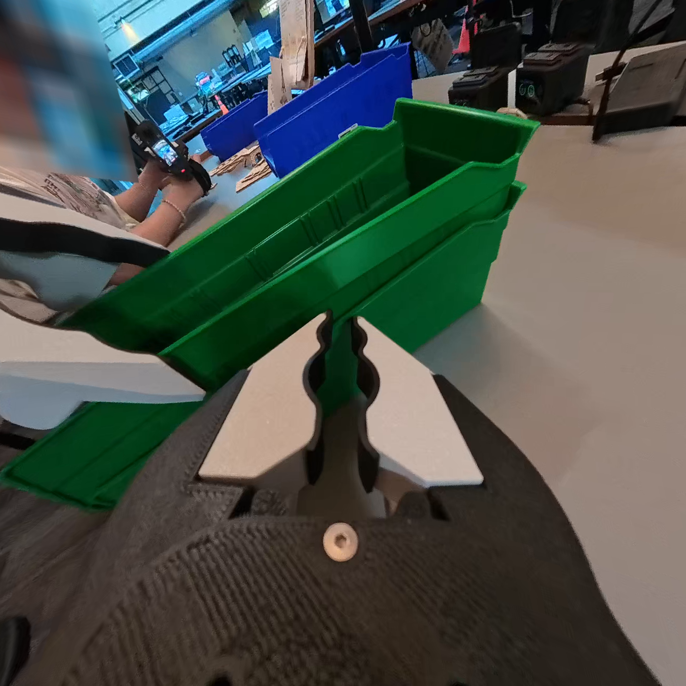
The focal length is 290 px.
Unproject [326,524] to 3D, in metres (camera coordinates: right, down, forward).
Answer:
(-0.003, 0.033, 0.052)

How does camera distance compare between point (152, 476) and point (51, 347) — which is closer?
point (152, 476)

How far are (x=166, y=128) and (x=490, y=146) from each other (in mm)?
6256

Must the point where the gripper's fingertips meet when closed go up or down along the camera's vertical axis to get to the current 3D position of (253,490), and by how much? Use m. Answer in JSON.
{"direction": "down", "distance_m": 0.046}

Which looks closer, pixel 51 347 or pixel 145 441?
pixel 51 347

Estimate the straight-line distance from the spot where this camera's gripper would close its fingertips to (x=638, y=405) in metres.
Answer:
0.169

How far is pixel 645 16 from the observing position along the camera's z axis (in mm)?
1378

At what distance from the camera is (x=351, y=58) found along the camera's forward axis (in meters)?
3.409

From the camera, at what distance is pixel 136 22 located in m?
4.184

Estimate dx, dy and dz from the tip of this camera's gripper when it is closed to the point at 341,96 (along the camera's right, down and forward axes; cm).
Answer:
(-0.2, -39.8, 32.8)

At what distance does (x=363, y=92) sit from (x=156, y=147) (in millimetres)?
505

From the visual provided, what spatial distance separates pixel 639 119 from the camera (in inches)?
11.08

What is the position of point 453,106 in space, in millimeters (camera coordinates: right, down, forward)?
(63, -134, 163)

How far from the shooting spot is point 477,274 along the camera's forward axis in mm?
197

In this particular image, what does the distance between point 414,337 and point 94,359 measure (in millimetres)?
182

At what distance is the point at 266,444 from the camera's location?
0.071 meters

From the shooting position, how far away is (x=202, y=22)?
14.208 ft

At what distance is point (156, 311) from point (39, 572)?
73.27 inches

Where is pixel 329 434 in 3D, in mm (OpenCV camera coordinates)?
(-10, 71, 224)

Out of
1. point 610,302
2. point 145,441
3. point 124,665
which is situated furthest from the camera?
point 610,302

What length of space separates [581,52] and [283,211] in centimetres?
41.9

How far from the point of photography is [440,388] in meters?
0.089

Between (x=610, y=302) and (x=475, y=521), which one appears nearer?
(x=475, y=521)

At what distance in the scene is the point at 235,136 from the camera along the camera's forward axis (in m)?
1.086

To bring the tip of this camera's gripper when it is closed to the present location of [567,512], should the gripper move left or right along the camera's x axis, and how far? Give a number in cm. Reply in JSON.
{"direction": "right", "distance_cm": 11.2}

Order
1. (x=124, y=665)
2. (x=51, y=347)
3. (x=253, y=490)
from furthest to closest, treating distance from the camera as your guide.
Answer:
(x=51, y=347) > (x=253, y=490) > (x=124, y=665)

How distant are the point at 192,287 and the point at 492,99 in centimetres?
47.8
